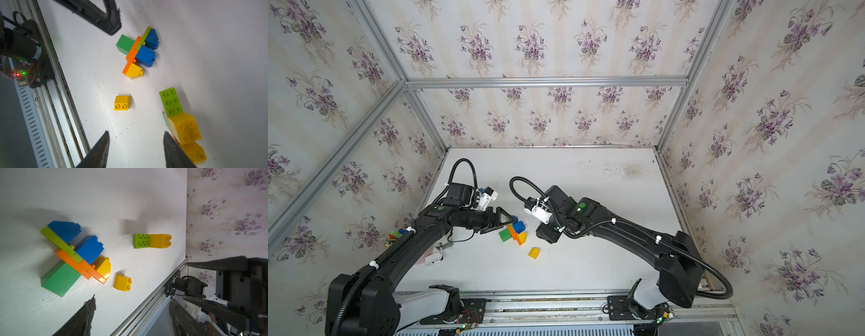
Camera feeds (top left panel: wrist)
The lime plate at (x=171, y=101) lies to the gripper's right.
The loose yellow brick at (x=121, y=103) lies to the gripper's left.
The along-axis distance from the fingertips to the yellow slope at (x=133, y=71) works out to 151mm.
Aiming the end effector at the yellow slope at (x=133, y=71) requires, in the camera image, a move up.
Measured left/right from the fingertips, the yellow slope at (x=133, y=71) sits 4mm to the left.
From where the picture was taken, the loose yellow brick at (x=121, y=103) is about 220mm away.
